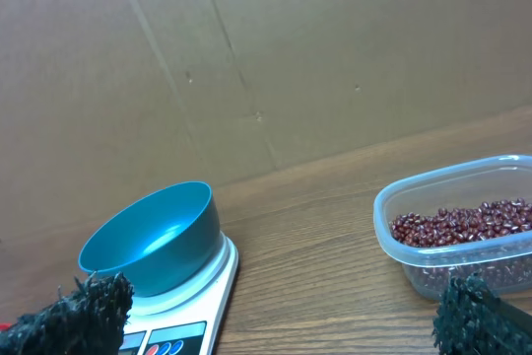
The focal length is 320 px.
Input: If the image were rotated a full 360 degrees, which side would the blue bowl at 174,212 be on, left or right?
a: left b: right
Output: a
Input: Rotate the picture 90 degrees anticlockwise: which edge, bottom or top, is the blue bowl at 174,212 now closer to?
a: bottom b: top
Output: a
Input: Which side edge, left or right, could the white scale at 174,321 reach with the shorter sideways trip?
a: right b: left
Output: b
